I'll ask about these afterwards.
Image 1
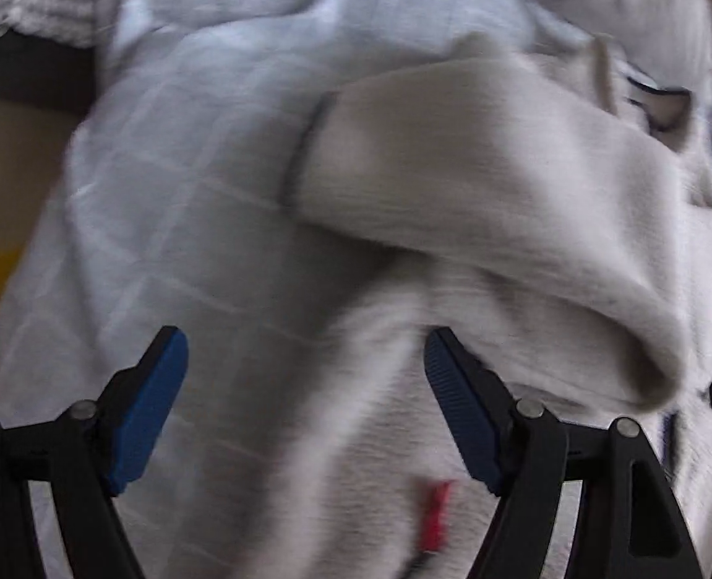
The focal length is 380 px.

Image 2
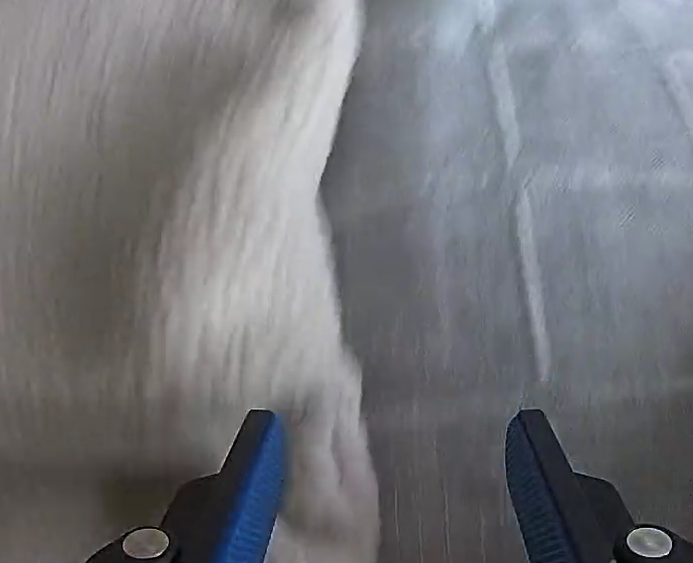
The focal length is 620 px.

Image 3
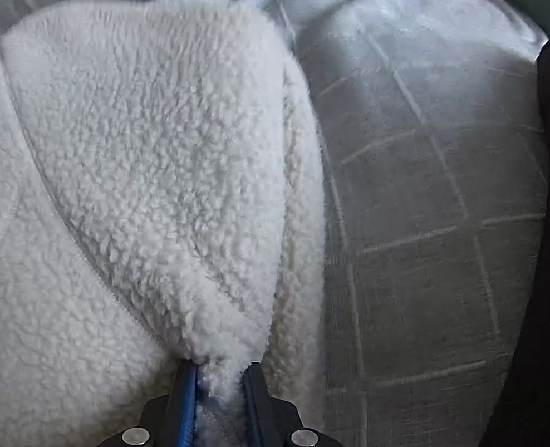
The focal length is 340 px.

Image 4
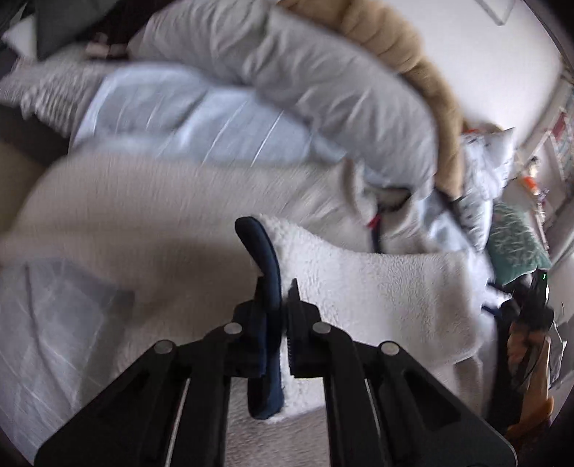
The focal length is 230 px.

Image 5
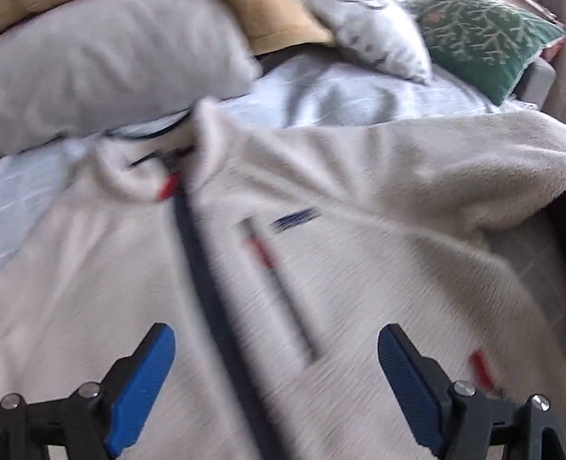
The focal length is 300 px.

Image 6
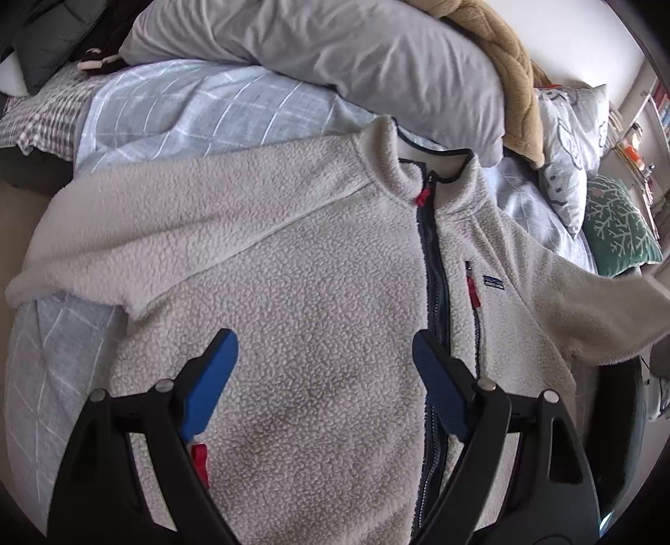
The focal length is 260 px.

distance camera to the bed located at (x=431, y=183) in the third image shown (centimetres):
18
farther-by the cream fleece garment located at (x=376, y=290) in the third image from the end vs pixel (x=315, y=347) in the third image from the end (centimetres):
17
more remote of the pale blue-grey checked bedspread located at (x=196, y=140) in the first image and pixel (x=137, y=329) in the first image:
pale blue-grey checked bedspread located at (x=196, y=140) in the first image
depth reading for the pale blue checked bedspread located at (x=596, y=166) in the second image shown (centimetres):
19
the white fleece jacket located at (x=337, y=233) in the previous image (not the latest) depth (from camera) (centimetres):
29
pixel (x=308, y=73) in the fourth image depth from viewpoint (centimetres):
36
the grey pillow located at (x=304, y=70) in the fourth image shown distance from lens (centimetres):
36
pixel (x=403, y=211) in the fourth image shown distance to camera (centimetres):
37
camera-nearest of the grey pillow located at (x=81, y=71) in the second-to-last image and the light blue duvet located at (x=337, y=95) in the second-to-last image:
grey pillow
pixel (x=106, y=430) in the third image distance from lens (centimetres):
9
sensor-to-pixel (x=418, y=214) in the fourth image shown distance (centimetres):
38
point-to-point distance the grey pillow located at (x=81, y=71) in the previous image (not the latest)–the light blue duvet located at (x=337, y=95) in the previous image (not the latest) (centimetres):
40
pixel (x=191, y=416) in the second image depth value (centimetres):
15
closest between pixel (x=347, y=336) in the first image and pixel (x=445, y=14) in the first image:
pixel (x=347, y=336) in the first image
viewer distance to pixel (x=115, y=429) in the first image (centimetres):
6
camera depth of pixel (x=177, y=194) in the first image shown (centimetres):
21
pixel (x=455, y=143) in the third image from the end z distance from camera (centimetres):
41
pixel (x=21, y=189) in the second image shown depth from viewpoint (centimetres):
19
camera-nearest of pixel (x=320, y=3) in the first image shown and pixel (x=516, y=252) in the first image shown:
pixel (x=516, y=252) in the first image shown
